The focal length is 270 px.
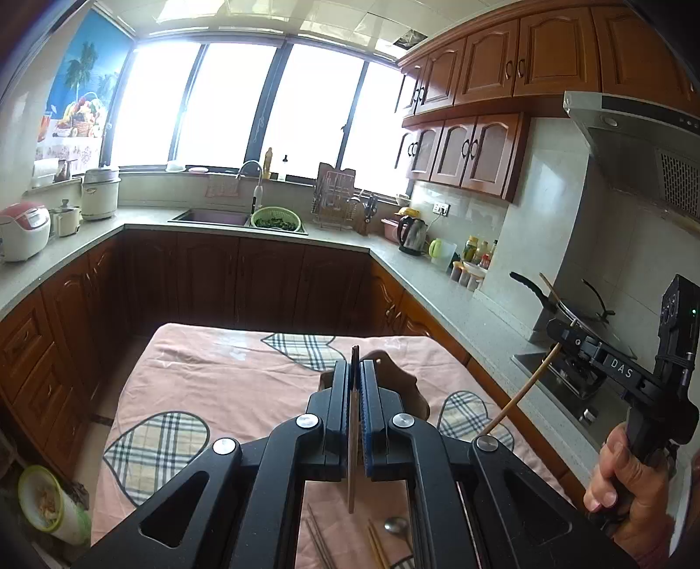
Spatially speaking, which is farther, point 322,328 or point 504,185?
point 322,328

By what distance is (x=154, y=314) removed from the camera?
1.384m

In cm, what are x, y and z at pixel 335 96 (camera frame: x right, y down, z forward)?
(-16.7, -192.3, 203.7)

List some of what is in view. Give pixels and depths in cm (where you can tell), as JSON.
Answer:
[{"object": "brown wooden slatted utensil caddy", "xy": [405, 385], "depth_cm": 38.2}, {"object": "thin dark reddish chopstick", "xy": [352, 447]}]

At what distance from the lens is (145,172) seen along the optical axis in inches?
58.45

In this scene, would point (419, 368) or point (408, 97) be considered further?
point (408, 97)

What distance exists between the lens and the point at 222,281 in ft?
4.726

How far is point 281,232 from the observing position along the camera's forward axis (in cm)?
150.9

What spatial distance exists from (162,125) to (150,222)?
4.283ft

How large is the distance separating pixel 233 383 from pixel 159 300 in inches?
51.46

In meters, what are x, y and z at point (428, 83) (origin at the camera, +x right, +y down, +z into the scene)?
(0.540, -1.545, 1.432)

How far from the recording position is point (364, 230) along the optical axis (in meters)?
2.065

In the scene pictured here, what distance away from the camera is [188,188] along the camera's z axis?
66.15 inches

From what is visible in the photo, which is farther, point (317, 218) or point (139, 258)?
point (317, 218)

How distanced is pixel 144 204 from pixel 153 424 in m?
2.071

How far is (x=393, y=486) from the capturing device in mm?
358

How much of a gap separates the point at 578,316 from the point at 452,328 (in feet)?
1.388

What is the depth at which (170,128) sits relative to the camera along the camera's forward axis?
1651 mm
